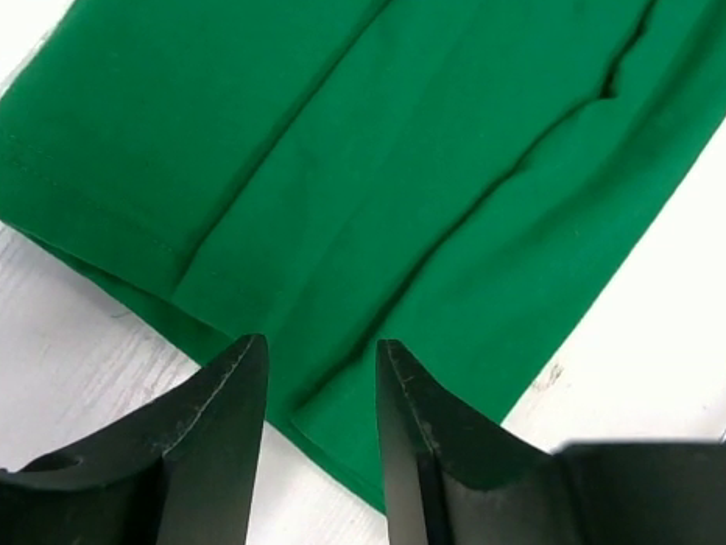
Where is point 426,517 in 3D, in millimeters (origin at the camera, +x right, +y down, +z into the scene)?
(7, 29, 72)

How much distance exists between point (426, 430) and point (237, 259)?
4.65 inches

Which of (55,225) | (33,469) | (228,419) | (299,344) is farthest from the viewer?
(299,344)

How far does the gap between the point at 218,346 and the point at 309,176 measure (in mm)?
63

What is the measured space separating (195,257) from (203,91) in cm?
5.0

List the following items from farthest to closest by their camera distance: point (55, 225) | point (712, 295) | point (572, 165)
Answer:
point (712, 295) → point (572, 165) → point (55, 225)

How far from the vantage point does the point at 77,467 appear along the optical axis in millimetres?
70

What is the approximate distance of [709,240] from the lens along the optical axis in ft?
0.994

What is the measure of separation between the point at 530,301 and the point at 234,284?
0.122 meters

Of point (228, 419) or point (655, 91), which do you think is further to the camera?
point (655, 91)

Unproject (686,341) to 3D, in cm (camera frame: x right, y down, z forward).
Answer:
(16.4, 3.5, 31.1)

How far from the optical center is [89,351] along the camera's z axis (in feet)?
0.605

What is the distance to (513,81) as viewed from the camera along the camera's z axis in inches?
9.07

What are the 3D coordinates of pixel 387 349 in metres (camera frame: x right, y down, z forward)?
(0.005, 0.017, 0.136)

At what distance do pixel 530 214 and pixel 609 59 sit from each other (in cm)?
7.2

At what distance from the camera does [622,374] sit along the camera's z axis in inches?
11.59

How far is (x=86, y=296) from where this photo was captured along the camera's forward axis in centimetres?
18.1

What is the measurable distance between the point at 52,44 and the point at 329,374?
0.441 feet

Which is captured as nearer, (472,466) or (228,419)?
(472,466)

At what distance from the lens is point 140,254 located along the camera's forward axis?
178mm

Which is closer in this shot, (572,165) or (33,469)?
(33,469)

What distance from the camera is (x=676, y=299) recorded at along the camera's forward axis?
11.84 inches

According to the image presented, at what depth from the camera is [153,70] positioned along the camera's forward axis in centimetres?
17.3
